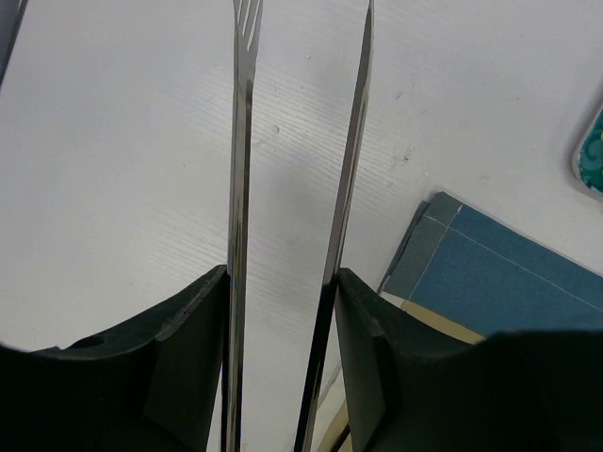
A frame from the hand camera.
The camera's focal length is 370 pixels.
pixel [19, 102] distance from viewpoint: 27 cm
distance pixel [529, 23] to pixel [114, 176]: 31 cm
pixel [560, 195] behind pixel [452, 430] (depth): 22 cm
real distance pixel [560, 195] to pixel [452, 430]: 29 cm
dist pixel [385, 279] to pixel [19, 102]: 30 cm
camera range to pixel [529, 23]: 25 cm
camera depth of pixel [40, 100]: 27 cm
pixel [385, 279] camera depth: 28 cm
